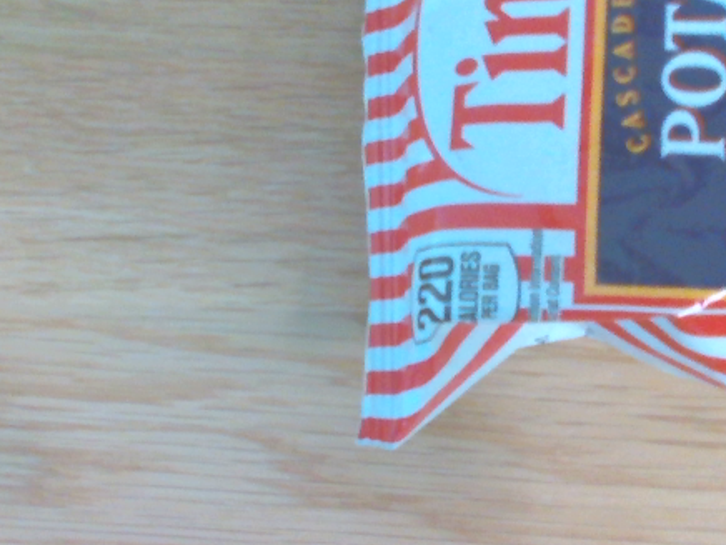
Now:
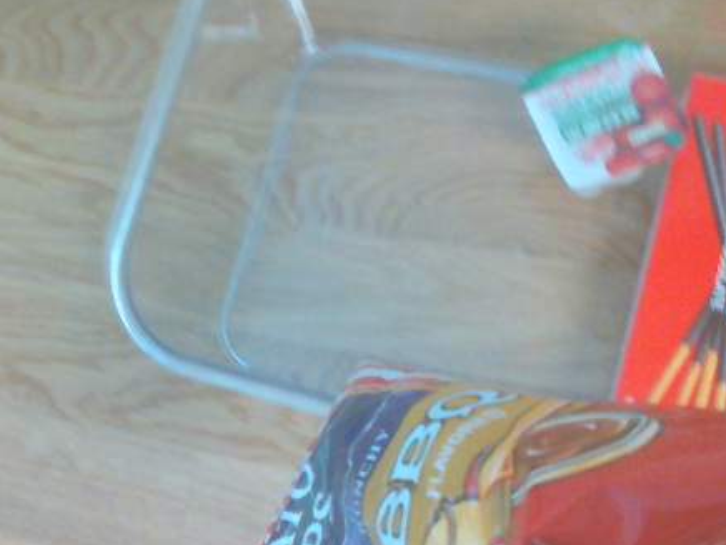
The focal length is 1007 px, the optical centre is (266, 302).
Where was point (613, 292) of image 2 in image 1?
out of view
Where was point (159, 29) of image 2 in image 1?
out of view
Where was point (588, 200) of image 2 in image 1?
out of view
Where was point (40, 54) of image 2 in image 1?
out of view
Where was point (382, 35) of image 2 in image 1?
out of view
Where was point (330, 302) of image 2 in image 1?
out of view
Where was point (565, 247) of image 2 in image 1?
out of view
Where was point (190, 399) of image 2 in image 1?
out of view
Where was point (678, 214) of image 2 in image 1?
out of view
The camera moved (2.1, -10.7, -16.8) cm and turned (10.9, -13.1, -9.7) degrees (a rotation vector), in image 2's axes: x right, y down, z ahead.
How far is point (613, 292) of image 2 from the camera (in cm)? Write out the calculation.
Same point in image 1: out of view, so can't triangulate
Estimated depth ≈ 38.5 cm
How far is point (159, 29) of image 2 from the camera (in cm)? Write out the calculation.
Same point in image 1: out of view, so can't triangulate
Estimated depth ≈ 46.4 cm
